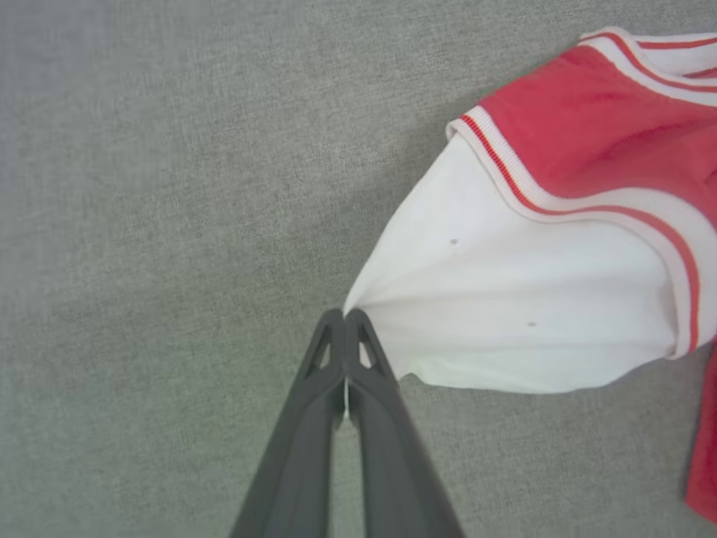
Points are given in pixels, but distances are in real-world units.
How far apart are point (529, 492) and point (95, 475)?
211 millimetres

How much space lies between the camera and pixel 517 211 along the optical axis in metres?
0.158

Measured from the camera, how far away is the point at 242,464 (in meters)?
0.175

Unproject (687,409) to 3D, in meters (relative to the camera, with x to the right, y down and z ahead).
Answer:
(0.158, 0.068, 0.173)

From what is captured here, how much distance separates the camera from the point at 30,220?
19.6 cm

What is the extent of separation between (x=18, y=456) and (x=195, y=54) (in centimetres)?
23.9

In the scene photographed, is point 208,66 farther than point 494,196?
Yes

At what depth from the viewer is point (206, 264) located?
0.185 m

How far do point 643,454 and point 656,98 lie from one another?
0.170 metres

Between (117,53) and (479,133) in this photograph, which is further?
(117,53)

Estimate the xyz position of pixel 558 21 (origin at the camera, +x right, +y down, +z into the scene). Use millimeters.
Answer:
(113, -140, 200)

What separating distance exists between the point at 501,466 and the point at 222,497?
133mm

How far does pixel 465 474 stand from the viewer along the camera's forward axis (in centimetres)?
17.4

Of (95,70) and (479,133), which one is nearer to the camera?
(479,133)

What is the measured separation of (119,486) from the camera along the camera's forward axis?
176 millimetres

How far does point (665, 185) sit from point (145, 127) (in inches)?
10.19

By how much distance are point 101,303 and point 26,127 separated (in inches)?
4.88

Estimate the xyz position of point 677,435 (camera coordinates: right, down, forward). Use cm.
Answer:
(15.3, 8.0, 17.3)

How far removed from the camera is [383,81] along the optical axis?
7.76 inches

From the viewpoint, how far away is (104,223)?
0.628 ft

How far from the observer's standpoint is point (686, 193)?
15.2cm
